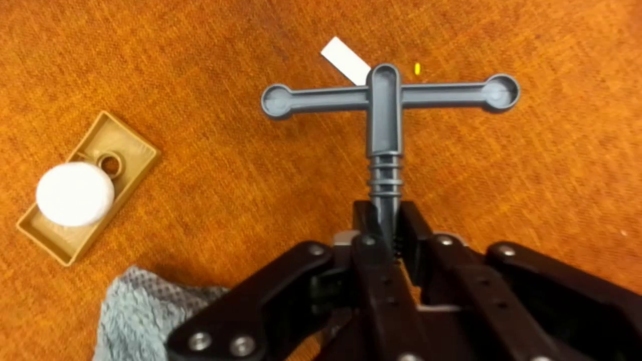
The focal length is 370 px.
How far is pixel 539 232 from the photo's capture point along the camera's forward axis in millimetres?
212

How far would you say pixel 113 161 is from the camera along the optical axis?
21.8cm

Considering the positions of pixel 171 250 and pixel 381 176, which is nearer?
pixel 381 176

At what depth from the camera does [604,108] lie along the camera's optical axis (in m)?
0.209

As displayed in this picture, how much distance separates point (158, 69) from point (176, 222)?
91 mm

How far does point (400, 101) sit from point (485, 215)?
101 millimetres

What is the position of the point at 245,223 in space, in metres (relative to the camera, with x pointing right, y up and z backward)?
(-0.045, -0.024, -0.216)

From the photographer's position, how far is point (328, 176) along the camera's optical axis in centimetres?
21.4

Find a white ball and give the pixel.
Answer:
[75, 193]

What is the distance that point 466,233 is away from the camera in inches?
8.37

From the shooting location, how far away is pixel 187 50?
0.707 feet

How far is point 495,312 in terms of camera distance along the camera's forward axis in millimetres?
86

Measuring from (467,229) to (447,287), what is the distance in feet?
0.374

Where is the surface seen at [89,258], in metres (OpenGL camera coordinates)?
(-0.138, -0.046, -0.219)

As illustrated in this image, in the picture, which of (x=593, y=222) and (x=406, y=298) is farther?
(x=593, y=222)

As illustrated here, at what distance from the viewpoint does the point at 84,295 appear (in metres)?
0.219

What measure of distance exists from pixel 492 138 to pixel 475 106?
0.218ft

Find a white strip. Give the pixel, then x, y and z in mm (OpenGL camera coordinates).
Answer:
[345,60], at (14, 70, -211)

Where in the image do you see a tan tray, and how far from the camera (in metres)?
(132, 150), 0.215 metres

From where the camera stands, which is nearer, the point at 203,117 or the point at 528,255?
the point at 528,255
